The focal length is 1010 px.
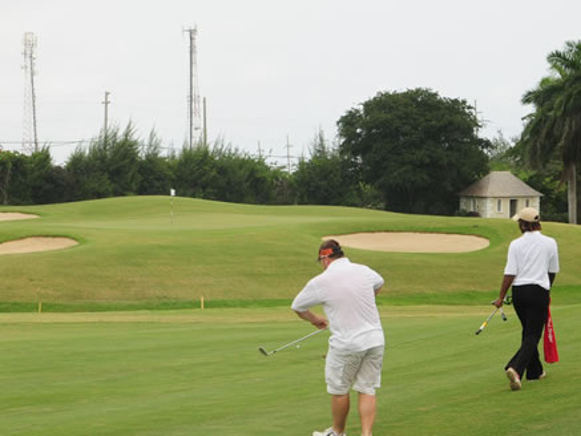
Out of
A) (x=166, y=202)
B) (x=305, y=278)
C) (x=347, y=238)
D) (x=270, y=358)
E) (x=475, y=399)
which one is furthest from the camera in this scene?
(x=166, y=202)

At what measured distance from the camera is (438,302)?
4160 centimetres

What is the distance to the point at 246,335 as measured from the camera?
79.3ft

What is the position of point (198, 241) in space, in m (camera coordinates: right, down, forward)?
(-4.29, 1.09, 47.34)

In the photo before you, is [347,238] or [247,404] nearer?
[247,404]

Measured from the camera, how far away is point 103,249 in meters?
44.0

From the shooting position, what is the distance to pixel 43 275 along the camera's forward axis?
39.1 meters

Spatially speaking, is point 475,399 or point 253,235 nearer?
point 475,399

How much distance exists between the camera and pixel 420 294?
42626mm

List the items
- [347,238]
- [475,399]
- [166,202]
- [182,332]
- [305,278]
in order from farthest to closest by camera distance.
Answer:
[166,202] > [347,238] > [305,278] > [182,332] > [475,399]

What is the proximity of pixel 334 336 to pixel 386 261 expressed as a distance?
3602 centimetres

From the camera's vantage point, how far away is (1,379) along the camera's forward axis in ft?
55.5

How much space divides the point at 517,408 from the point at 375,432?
1.74m

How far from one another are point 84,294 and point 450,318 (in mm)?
14543

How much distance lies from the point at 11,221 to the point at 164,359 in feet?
141

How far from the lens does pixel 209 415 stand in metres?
13.4

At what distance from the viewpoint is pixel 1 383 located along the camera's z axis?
54.2ft

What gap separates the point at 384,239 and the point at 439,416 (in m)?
42.3

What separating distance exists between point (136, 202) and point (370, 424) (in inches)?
2471

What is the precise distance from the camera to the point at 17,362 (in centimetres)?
1885

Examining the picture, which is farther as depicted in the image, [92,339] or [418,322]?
[418,322]

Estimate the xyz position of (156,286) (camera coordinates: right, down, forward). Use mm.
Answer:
(-5248, 2676, 39345)

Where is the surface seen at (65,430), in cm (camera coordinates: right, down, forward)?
(-286, 271, 1264)
